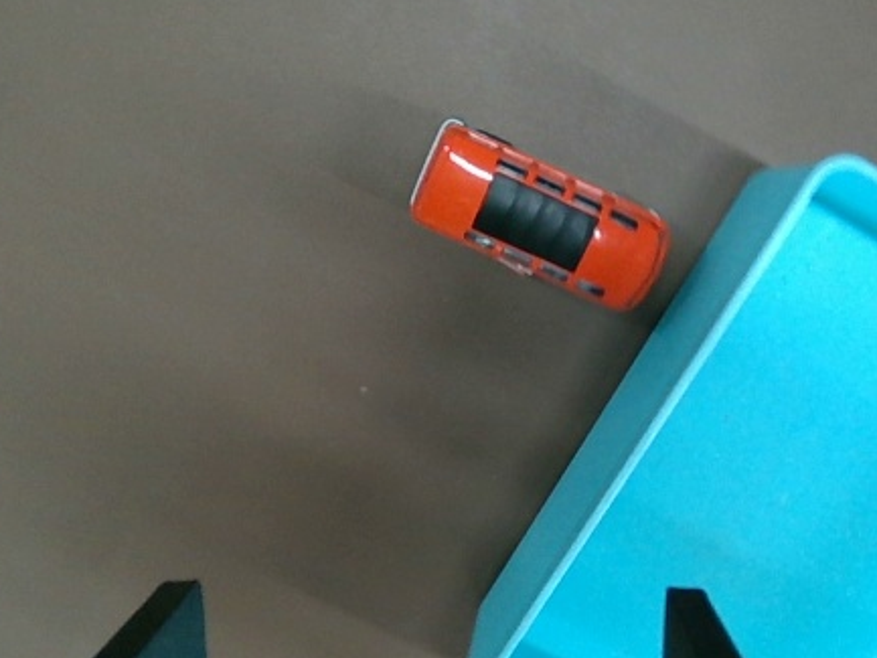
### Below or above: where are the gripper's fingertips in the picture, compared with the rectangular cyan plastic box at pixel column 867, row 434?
below

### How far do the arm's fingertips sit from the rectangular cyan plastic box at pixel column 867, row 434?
roughly 32.8 cm

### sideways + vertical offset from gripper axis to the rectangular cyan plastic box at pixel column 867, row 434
21.3 cm right and 3.0 cm down

